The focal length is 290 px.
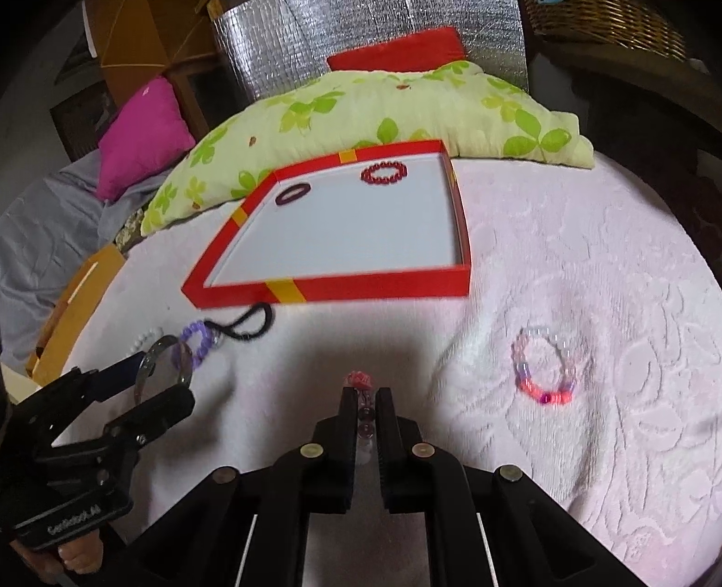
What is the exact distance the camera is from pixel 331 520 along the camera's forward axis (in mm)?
116

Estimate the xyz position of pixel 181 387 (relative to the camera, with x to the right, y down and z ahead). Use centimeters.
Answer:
(-9.3, 4.6, 11.9)

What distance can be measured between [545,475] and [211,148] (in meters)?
0.640

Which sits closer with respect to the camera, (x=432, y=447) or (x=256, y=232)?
(x=432, y=447)

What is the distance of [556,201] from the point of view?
0.860 feet

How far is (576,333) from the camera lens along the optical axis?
0.156m

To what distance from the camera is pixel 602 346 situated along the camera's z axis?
5.60 inches

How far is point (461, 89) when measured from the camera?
0.329 meters

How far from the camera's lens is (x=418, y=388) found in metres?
0.159

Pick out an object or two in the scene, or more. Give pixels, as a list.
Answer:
- clear pink bead bracelet (361, 381)
- pink-white bracelet (545, 369)

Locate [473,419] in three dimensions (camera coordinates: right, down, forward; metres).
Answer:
(0.063, 0.069, 0.138)

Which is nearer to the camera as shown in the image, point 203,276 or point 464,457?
point 464,457

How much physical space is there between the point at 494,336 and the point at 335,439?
0.132m

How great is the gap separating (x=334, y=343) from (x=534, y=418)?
0.139 metres

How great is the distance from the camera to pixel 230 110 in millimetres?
860

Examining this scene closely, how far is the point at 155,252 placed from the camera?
440 mm

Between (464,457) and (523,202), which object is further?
(523,202)

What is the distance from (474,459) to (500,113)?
0.413 meters
